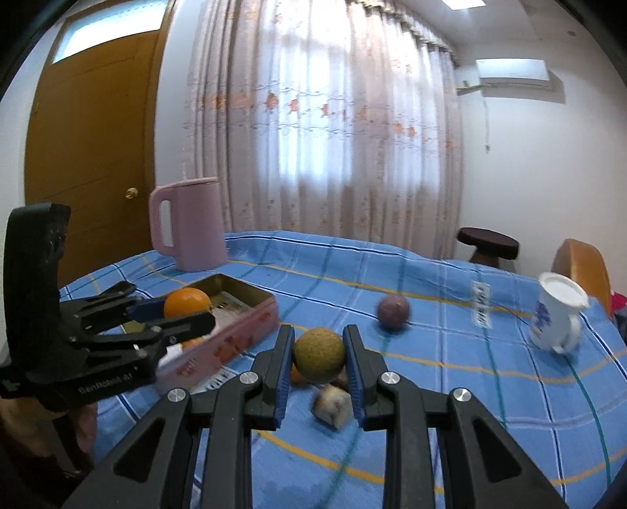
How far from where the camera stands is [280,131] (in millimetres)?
1102

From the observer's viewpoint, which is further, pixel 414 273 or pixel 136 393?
pixel 414 273

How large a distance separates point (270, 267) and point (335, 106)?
3.954 ft

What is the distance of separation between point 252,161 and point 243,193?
16.6 centimetres

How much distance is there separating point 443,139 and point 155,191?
2.271m

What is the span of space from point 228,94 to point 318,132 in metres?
0.560

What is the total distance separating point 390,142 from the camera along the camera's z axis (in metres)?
1.464

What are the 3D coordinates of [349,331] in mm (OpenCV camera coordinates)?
(16, 29, 110)

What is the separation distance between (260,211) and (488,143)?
229.4 cm

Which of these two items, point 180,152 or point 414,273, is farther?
point 180,152

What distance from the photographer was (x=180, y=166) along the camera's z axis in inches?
34.84

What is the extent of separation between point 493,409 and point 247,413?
0.249 metres

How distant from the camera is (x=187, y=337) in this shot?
139mm

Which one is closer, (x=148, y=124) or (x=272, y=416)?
(x=272, y=416)

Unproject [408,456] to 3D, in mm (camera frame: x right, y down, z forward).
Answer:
(23, 46, 43)

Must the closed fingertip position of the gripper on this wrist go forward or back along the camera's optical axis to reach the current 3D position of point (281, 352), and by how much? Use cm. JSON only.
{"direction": "back", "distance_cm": 3.5}

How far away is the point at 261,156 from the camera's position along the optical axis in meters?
1.108

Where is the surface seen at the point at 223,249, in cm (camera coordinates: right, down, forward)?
(-22.8, -5.0, 56.7)

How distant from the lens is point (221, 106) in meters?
0.890

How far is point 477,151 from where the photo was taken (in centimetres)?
182.2

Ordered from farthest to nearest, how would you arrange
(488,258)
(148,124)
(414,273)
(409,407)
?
1. (488,258)
2. (148,124)
3. (414,273)
4. (409,407)

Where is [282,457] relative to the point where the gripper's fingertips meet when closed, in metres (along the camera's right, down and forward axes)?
(-0.029, 0.118, 0.022)

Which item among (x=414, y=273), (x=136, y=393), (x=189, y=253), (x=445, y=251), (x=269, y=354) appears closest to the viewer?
(x=269, y=354)

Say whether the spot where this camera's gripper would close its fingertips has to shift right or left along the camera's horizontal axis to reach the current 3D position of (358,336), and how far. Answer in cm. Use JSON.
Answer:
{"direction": "right", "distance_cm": 1.8}

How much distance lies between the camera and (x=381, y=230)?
64.47 inches

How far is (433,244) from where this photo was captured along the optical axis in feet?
6.678

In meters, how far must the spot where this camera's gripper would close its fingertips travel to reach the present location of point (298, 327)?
0.208
